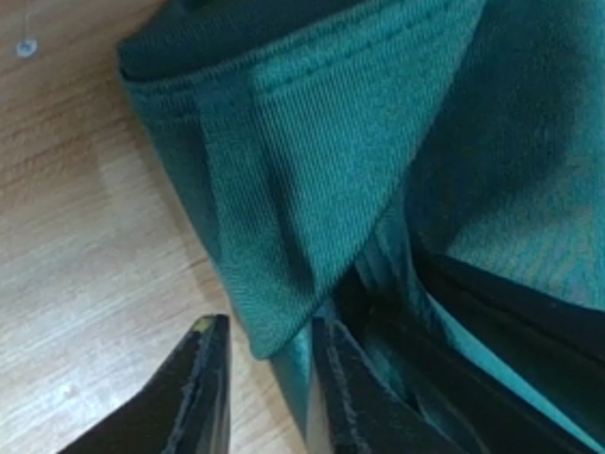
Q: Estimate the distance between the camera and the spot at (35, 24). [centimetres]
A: Roughly 13.1 centimeters from the viewpoint.
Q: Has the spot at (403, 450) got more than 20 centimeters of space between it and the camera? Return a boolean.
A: False
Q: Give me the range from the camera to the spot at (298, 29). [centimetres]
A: It's 13.6 centimeters away.
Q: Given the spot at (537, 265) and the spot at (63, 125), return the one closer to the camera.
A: That's the spot at (63, 125).
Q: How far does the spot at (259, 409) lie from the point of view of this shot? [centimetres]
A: Approximately 20.1 centimeters.
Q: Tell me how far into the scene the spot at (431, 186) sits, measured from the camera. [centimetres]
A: It's roughly 18.3 centimeters from the lens.
